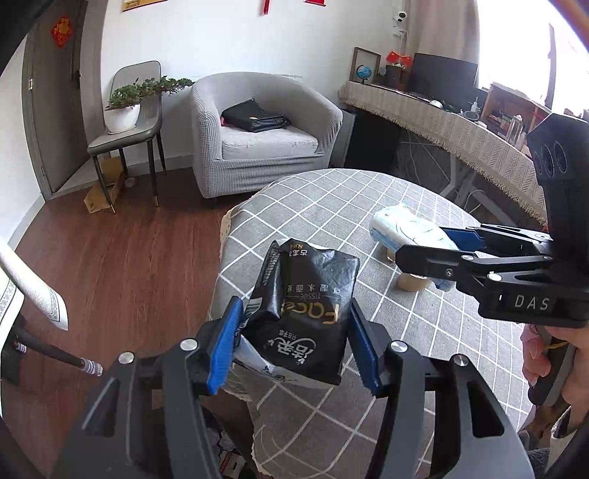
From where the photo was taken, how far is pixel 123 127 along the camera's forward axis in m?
0.835

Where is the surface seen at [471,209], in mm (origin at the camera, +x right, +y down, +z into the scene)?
(978, -189, 944)

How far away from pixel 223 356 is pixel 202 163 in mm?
953

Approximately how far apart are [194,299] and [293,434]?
0.718 meters

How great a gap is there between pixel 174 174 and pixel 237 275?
1.477m

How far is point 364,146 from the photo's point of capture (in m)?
1.470

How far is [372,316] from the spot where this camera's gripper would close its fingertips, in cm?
9.0

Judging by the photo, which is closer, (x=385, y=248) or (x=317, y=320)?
(x=317, y=320)

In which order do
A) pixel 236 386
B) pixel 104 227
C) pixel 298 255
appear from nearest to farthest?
1. pixel 298 255
2. pixel 236 386
3. pixel 104 227

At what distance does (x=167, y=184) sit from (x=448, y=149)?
1584mm

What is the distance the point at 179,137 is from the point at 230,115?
46.3cm

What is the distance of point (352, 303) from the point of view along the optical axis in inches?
4.35

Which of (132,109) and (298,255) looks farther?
(132,109)

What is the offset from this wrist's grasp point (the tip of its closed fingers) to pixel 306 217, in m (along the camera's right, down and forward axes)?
(0.016, -0.067, 0.140)

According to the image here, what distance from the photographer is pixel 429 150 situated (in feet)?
4.228

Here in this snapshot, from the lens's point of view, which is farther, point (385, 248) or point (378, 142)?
point (378, 142)

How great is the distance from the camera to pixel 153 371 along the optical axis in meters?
0.060

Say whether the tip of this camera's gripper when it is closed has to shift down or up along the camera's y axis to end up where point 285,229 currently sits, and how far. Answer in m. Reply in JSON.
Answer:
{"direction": "up", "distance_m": 0.051}

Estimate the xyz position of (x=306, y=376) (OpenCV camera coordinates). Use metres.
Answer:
(0.006, 0.057, 0.085)

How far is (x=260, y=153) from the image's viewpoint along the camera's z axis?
37.15 inches

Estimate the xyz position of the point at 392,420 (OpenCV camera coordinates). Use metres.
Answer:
(0.028, 0.049, 0.043)

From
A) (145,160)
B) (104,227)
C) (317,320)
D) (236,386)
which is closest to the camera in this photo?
(317,320)

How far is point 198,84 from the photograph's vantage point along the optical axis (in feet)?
2.840

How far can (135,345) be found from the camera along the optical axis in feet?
1.823

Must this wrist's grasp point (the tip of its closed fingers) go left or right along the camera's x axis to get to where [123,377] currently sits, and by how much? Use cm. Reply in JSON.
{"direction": "left", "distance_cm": 5.6}

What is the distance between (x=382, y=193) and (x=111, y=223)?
1288mm

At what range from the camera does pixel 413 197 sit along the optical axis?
36.5 cm
